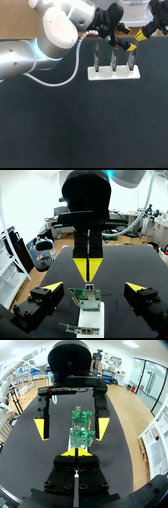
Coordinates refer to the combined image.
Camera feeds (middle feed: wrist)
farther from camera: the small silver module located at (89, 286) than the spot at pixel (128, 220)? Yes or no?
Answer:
No
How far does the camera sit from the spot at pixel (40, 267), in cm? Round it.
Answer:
109 cm
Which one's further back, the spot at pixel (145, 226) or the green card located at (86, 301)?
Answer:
The spot at pixel (145, 226)
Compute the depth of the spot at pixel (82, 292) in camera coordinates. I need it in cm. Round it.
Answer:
16 cm
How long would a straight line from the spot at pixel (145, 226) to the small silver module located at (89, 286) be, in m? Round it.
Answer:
2.78 m
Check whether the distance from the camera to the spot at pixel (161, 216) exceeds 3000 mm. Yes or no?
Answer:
No
